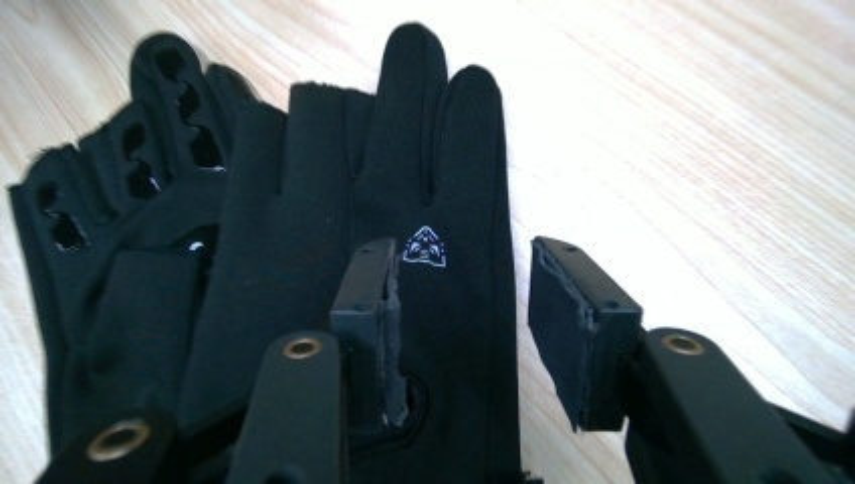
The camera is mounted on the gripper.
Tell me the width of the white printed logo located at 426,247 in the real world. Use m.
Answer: Probably around 0.013 m.
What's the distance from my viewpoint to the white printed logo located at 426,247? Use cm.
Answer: Around 14.4 cm.
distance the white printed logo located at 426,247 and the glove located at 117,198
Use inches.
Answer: Best guess: 4.5 in.
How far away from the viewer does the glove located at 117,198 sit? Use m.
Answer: Around 0.157 m.
